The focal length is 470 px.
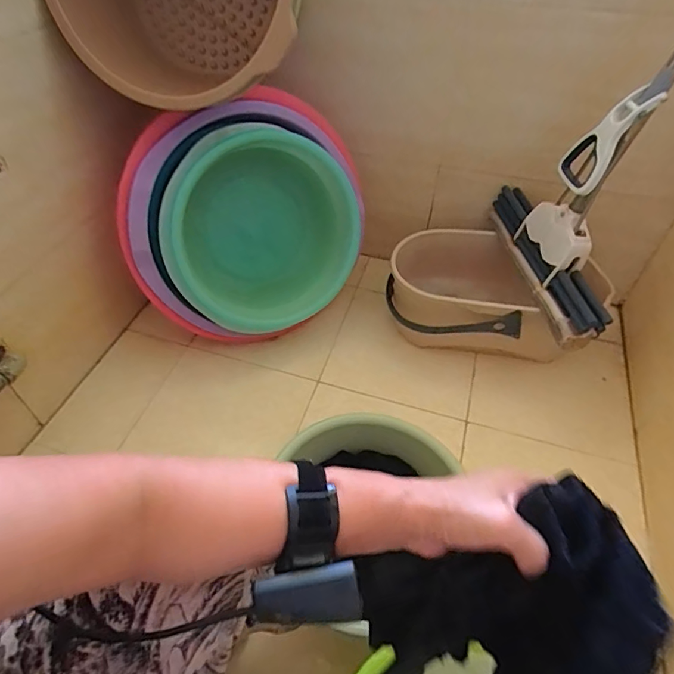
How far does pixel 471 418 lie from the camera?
0.918 metres

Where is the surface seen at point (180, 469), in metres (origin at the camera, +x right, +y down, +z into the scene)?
(-0.104, 0.088, 0.312)

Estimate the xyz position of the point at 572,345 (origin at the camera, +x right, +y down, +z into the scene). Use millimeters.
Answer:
(394, 14, 810)

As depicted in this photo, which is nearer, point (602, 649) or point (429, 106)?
point (602, 649)

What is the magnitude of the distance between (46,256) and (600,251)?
1.101 meters

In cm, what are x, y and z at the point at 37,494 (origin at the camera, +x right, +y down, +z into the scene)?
(-15.9, 8.3, 24.5)

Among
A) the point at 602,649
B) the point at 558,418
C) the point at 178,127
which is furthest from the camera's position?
the point at 558,418

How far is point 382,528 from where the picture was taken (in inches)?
13.09

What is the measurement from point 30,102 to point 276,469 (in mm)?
672

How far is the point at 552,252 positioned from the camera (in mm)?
848

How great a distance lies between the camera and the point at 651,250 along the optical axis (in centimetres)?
100.4

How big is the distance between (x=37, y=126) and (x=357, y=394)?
0.696 metres

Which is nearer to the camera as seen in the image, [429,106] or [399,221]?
[429,106]

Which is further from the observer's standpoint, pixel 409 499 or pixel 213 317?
pixel 213 317

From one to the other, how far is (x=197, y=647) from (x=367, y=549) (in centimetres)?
15.4

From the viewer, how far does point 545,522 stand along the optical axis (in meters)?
0.324

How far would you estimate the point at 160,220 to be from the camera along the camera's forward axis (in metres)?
0.868

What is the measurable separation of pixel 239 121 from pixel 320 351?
0.470 meters

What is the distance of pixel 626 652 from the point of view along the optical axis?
0.272 m

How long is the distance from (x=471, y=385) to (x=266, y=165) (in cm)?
58.4

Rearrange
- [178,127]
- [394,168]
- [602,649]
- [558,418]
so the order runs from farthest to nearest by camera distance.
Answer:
[394,168] → [558,418] → [178,127] → [602,649]

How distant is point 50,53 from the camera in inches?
26.49

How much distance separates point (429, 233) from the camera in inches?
39.26
